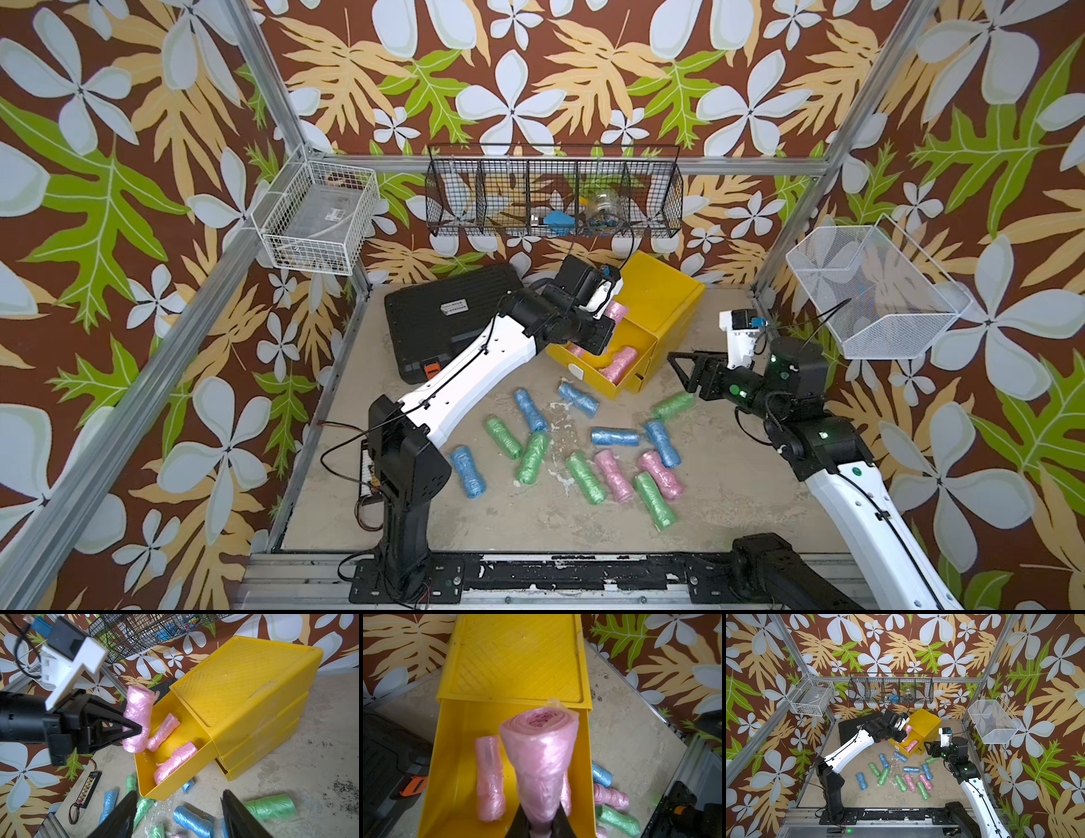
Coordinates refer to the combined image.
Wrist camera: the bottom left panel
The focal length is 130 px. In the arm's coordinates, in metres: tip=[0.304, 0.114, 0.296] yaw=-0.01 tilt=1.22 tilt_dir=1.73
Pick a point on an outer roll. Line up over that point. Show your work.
Outer roll: at (175, 761)
Spot straight below the gripper: (232, 829)
Offset right in the picture ≈ -0.057 m
Offset up in the picture ≈ 0.085 m
Picture right, in the arm's axes = (cos(yaw), sin(yaw)) = (cos(-0.01), sin(-0.01)) = (1.000, -0.010)
Picture up, in the arm's axes = (-sin(yaw), cos(yaw)) = (0.010, 1.000)
Move = offset right · picture right + offset up · picture up = -0.057 · (1.000, -0.010) + 0.085 · (0.010, 1.000) = (-0.056, 0.086) m
Target = tip + move = (0.304, 0.114) + (-0.056, 0.086) = (0.248, 0.200) m
Distance to move = √((-0.056)² + 0.086²) = 0.103 m
Already lined up (within 0.02 m)? 0.103 ≥ 0.02, so no
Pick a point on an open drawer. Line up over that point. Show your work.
Open drawer: at (175, 784)
Spot straight below the gripper: (232, 829)
Offset right in the picture ≈ -0.060 m
Offset up in the picture ≈ 0.048 m
Picture right, in the arm's axes = (cos(yaw), sin(yaw)) = (cos(-0.01), sin(-0.01)) = (1.000, -0.010)
Picture up, in the arm's axes = (-sin(yaw), cos(yaw)) = (0.010, 1.000)
Move = offset right · picture right + offset up · picture up = -0.060 · (1.000, -0.010) + 0.048 · (0.010, 1.000) = (-0.060, 0.049) m
Target = tip + move = (0.304, 0.114) + (-0.060, 0.049) = (0.244, 0.163) m
Distance to move = √((-0.060)² + 0.049²) = 0.077 m
Already lined up (within 0.02 m)? 0.077 ≥ 0.02, so no
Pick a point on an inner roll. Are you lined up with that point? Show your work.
Inner roll: at (163, 732)
Spot straight below the gripper: (232, 829)
Offset right in the picture ≈ -0.094 m
Offset up in the picture ≈ 0.165 m
Picture right, in the arm's axes = (cos(yaw), sin(yaw)) = (cos(-0.01), sin(-0.01)) = (1.000, -0.010)
Picture up, in the arm's axes = (-sin(yaw), cos(yaw)) = (0.010, 1.000)
Move = offset right · picture right + offset up · picture up = -0.094 · (1.000, -0.010) + 0.165 · (0.010, 1.000) = (-0.092, 0.166) m
Target = tip + move = (0.304, 0.114) + (-0.092, 0.166) = (0.212, 0.280) m
Distance to move = √((-0.092)² + 0.166²) = 0.190 m
Lined up (within 0.02 m)? 0.190 ≥ 0.02, so no
